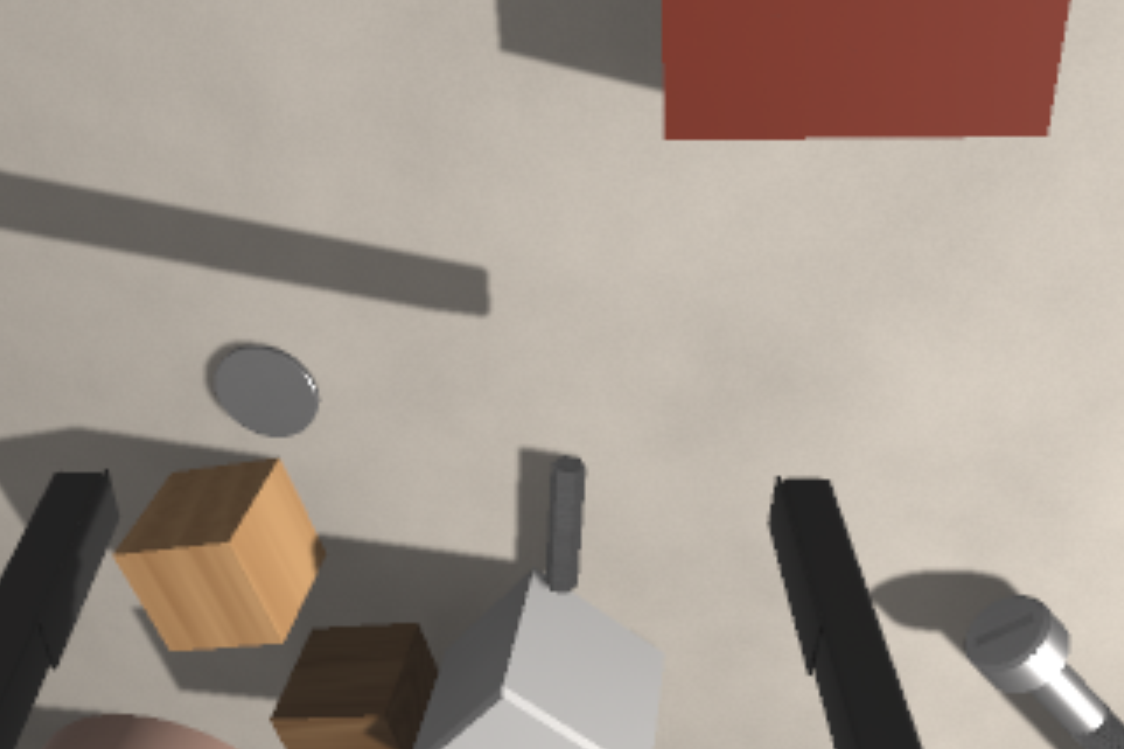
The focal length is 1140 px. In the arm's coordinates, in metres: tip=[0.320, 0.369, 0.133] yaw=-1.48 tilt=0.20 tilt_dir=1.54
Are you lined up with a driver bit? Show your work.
Driver bit: at (565, 523)
Where the gripper would land: (511, 323)
Gap right in the image ≈ 0.013 m
Gap up in the image ≈ -0.044 m
Image right, in the arm's axes = (cos(yaw), sin(yaw)) = (cos(-1.48), sin(-1.48)) = (0.091, -0.996)
Image up, in the arm's axes = (-sin(yaw), cos(yaw)) = (0.996, 0.091)
Move = gap right · image right + gap up · image up = 0.013 · (0.091, -0.996) + (-0.044) · (0.996, 0.091) = (-0.043, -0.017) m
New position = tip + move = (0.320, 0.369) + (-0.043, -0.017) = (0.277, 0.352) m
Distance to move = √((-0.043)² + (-0.017)²) = 0.046 m
Lined up (within 0.02 m)? 0.046 ≥ 0.02, so no
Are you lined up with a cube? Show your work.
Cube: at (540, 712)
Where the gripper would land: (511, 323)
Gap right in the image ≈ 0.014 m
Gap up in the image ≈ -0.070 m
Image right, in the arm's axes = (cos(yaw), sin(yaw)) = (cos(-1.48), sin(-1.48)) = (0.091, -0.996)
Image up, in the arm's axes = (-sin(yaw), cos(yaw)) = (0.996, 0.091)
Move = gap right · image right + gap up · image up = 0.014 · (0.091, -0.996) + (-0.070) · (0.996, 0.091) = (-0.068, -0.020) m
New position = tip + move = (0.320, 0.369) + (-0.068, -0.020) = (0.252, 0.349) m
Distance to move = √((-0.068)² + (-0.020)²) = 0.071 m
Lined up (within 0.02 m)? 0.071 ≥ 0.02, so no
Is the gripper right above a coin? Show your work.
Coin: at (267, 390)
Where the gripper would land: (511, 323)
Gap right in the image ≈ -0.053 m
Gap up in the image ≈ -0.022 m
Image right, in the arm's axes = (cos(yaw), sin(yaw)) = (cos(-1.48), sin(-1.48)) = (0.091, -0.996)
Image up, in the arm's axes = (-sin(yaw), cos(yaw)) = (0.996, 0.091)
Move = gap right · image right + gap up · image up = -0.053 · (0.091, -0.996) + (-0.022) · (0.996, 0.091) = (-0.027, 0.051) m
New position = tip + move = (0.320, 0.369) + (-0.027, 0.051) = (0.293, 0.420) m
Distance to move = √((-0.027)² + 0.051²) = 0.058 m
Lined up (within 0.02 m)? 0.058 ≥ 0.02, so no
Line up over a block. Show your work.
Block: at (866, 36)
Where the gripper would land: (511, 323)
Gap right in the image ≈ 0.055 m
Gap up in the image ≈ 0.067 m
Image right, in the arm's axes = (cos(yaw), sin(yaw)) = (cos(-1.48), sin(-1.48)) = (0.091, -0.996)
Image up, in the arm's axes = (-sin(yaw), cos(yaw)) = (0.996, 0.091)
Move = gap right · image right + gap up · image up = 0.055 · (0.091, -0.996) + 0.067 · (0.996, 0.091) = (0.072, -0.049) m
New position = tip + move = (0.320, 0.369) + (0.072, -0.049) = (0.392, 0.320) m
Distance to move = √(0.072² + (-0.049)²) = 0.087 m
Lined up already (within 0.02 m)? 0.087 ≥ 0.02, so no
